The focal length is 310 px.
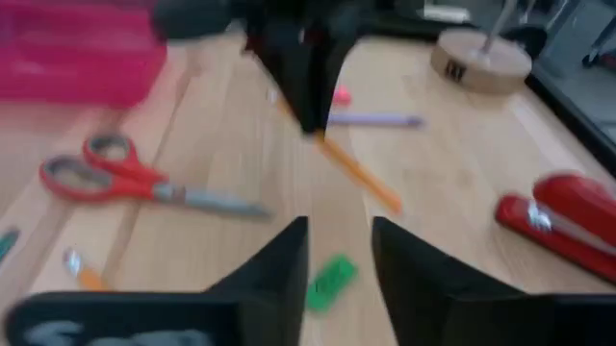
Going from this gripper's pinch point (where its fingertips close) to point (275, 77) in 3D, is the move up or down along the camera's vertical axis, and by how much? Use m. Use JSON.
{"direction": "up", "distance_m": 0.086}

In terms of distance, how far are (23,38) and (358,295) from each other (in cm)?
49.2

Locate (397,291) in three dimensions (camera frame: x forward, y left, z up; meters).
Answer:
(0.083, -0.024, -0.031)

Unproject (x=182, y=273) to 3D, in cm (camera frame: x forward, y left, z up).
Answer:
(21.8, 8.9, -7.0)

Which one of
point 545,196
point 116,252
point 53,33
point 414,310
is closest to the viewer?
point 414,310

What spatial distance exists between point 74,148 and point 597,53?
370.6cm

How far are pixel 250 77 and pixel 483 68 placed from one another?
317 mm

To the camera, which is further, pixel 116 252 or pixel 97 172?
pixel 97 172

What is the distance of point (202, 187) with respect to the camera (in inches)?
10.61

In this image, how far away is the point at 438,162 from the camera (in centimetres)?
33.0

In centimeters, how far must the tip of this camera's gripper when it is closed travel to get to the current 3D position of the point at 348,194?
17.8

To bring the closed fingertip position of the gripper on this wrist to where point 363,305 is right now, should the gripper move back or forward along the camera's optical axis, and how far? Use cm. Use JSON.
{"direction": "forward", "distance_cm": 10.9}

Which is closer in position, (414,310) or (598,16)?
(414,310)

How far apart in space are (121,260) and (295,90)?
17.1 cm

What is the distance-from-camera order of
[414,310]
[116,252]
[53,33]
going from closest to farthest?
[414,310]
[116,252]
[53,33]

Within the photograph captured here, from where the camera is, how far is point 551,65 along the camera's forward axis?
8.572ft

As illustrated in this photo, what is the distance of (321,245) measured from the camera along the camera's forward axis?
24.6 cm

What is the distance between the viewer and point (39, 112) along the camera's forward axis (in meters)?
0.307

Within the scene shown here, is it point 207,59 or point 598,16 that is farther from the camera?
point 598,16

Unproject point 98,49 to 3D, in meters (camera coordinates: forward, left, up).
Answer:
(0.391, 0.267, 0.159)

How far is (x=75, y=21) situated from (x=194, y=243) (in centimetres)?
35.4

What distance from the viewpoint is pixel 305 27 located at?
196mm

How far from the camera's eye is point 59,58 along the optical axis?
37.4 centimetres

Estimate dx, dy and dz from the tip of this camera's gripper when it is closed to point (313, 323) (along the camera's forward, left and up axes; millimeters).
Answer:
(97, 7, -80)

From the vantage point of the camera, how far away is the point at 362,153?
1.068 ft

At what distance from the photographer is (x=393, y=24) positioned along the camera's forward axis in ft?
1.725

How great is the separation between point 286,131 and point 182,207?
135mm
